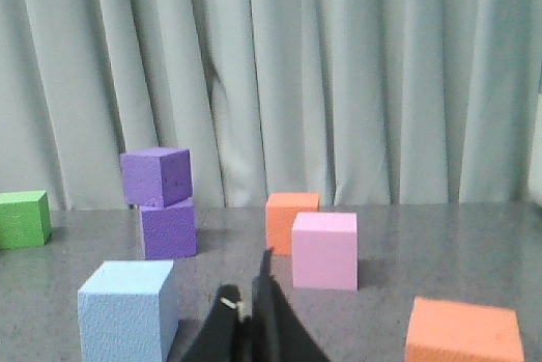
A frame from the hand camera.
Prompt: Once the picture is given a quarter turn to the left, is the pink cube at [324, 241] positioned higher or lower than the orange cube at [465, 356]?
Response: Lower.

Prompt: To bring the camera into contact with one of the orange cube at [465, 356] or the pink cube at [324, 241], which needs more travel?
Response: The pink cube.

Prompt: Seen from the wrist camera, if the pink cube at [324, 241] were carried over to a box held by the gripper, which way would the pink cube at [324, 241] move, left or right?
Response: Left.

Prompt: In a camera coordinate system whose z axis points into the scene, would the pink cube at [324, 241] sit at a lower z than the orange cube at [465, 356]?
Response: No.

